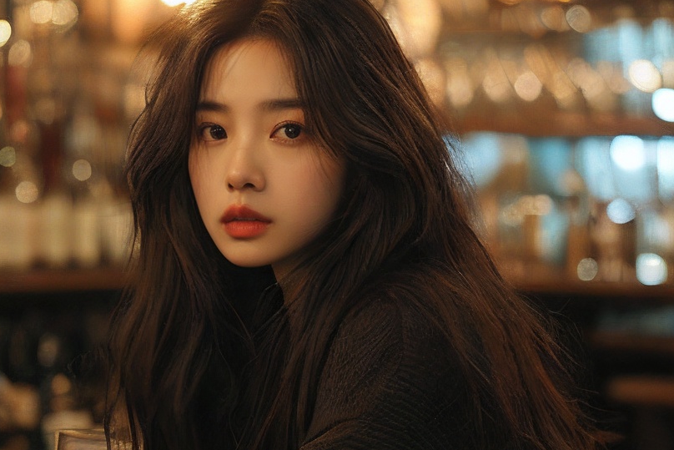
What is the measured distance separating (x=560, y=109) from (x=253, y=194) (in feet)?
9.28

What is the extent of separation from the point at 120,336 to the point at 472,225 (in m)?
0.42

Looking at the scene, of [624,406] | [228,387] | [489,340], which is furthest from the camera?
[624,406]

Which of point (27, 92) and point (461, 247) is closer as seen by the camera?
point (461, 247)

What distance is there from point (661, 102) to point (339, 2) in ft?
8.91

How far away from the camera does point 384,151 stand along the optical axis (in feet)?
4.24

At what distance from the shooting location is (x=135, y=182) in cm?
143

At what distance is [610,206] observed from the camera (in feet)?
13.0

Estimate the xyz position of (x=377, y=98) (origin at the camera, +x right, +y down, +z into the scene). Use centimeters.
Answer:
(4, -13, 132)

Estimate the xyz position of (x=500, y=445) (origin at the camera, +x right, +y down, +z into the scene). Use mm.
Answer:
(141, 191, 1139)

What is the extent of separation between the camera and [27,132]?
10.9 ft

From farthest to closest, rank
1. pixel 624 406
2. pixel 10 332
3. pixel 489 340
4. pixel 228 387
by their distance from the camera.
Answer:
pixel 624 406 → pixel 10 332 → pixel 228 387 → pixel 489 340

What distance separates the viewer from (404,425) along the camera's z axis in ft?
3.56

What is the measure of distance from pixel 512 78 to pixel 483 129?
7.8 inches

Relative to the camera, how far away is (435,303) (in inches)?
46.8

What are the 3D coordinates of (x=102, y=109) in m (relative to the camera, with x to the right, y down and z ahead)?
(-0.63, -0.31, 3.50)

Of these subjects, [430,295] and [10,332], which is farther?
[10,332]

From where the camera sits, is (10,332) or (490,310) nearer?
(490,310)

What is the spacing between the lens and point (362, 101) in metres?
1.31

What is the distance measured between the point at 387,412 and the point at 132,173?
1.59ft

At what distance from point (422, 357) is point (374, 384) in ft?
0.16

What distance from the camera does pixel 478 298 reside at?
48.3 inches

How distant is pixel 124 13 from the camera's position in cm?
358
